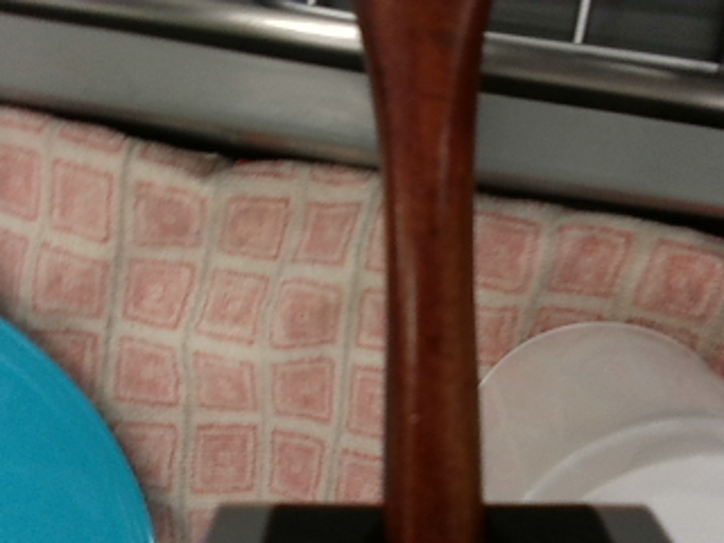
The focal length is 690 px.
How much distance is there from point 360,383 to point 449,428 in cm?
10.2

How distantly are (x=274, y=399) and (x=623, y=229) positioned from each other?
0.099m

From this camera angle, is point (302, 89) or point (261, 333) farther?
point (261, 333)

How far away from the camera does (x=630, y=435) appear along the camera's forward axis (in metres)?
0.107

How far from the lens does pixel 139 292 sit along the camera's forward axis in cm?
18.4

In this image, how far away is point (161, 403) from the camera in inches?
7.44

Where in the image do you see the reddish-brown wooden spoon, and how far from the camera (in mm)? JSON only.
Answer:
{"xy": [428, 272], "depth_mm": 82}

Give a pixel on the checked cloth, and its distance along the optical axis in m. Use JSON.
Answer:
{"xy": [227, 295], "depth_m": 0.183}

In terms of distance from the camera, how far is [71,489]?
0.186 meters

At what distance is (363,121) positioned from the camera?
0.151m

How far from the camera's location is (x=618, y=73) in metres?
0.146

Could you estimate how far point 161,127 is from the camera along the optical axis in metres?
0.166

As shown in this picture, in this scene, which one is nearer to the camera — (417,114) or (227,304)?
(417,114)

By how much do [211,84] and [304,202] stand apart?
0.133 feet

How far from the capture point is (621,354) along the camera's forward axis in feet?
0.492

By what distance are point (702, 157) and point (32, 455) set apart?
0.180 m

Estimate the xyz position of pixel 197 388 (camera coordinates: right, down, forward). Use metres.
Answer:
(-0.048, 0.032, 0.188)

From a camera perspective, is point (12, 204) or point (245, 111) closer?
point (245, 111)

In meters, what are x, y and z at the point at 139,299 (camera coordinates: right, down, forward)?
(-0.062, 0.008, 0.185)
